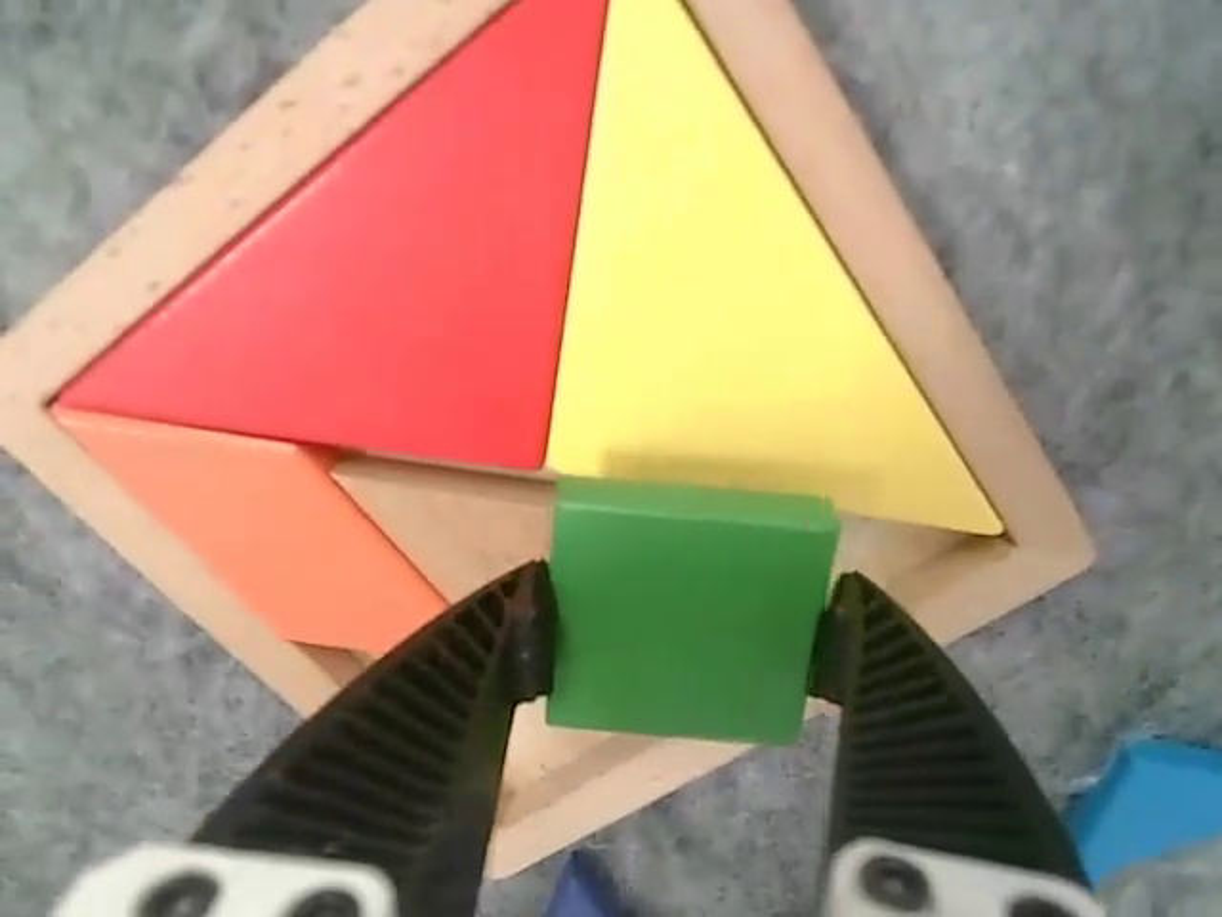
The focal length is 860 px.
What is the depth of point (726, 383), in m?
0.130
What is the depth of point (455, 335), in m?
0.127
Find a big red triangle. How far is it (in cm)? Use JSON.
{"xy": [384, 316], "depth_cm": 12.5}
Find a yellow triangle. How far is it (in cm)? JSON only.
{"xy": [728, 362], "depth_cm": 12.8}
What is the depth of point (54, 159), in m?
0.123
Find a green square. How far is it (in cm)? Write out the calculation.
Pixel: (690, 587)
Edge pixels: (558, 601), (816, 622)
Size in the image = √((816 − 558)² + (622 − 601)²) = 259 px
Actual size ≈ 3.5 cm
Distance from the camera = focal length × actual size / size in the image = 860 × 3.5 / 259 = 11.6 cm
